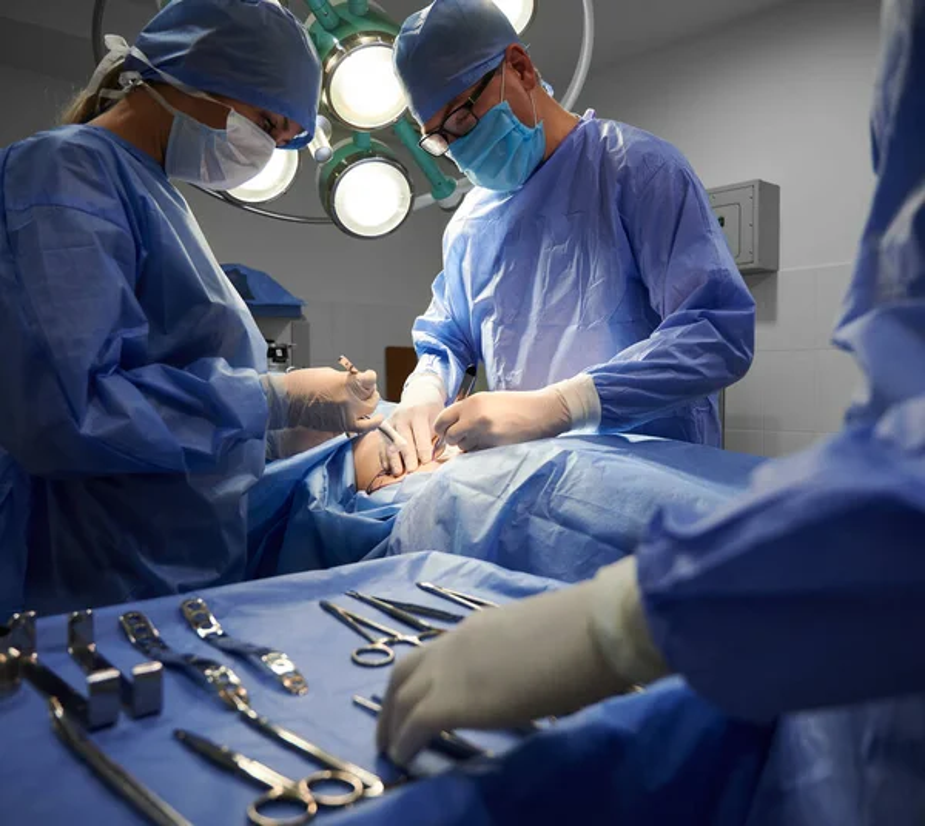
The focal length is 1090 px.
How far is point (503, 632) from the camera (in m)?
0.725
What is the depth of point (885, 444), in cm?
59.5
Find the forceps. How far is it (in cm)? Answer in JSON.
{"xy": [375, 643], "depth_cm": 90.4}
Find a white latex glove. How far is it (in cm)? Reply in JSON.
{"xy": [521, 663], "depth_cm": 70.8}
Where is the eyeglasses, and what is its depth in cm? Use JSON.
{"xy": [455, 122], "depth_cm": 150.3}
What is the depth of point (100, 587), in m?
1.187
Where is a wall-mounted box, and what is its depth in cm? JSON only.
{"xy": [751, 224], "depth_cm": 241.7}
